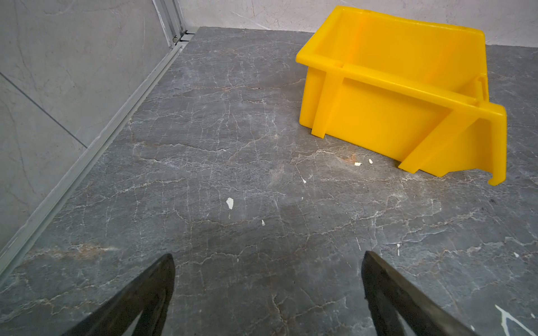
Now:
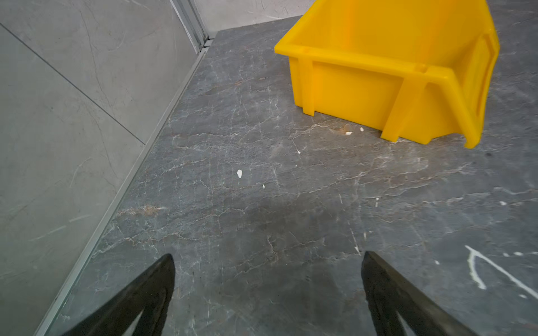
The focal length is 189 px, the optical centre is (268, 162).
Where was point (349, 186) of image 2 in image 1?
[366, 228]
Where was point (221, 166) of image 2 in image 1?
[204, 191]
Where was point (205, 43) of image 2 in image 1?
[182, 36]
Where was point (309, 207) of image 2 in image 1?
[323, 254]
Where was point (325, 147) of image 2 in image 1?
[334, 179]
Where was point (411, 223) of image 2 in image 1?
[438, 277]
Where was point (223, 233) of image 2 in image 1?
[208, 291]
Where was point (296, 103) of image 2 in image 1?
[301, 122]
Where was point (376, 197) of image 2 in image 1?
[396, 244]
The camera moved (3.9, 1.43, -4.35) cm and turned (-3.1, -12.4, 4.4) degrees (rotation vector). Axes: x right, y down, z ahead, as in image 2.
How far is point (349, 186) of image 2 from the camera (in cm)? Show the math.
Same point in image 1: (366, 228)
Lens distortion: small
Without the rotation = (366, 228) rotated by (3.1, 12.4, -4.4) degrees = (428, 216)
Parallax in x = 428 - 349 = 79 px
Pixels from centre = 428 - 268 = 160 px
Depth = (focal length * move right - pixels from centre * move ahead) / parallax = (189 * 3.9 - 160 * (-4.35)) / 79 = (737.1 - (-696)) / 79 = 1433.1 / 79 = 18.1 cm
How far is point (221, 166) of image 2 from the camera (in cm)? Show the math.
Same point in image 1: (204, 191)
Lens distortion: small
Without the rotation = (204, 191) rotated by (3.1, 12.4, -4.4) degrees = (249, 183)
Parallax in x = 249 - 221 = 28 px
Pixels from centre = 249 - 268 = -19 px
Depth = (focal length * move right - pixels from centre * move ahead) / parallax = (189 * 3.9 - (-19) * (-4.35)) / 28 = (737.1 - 82.65) / 28 = 654.45 / 28 = 23.4 cm
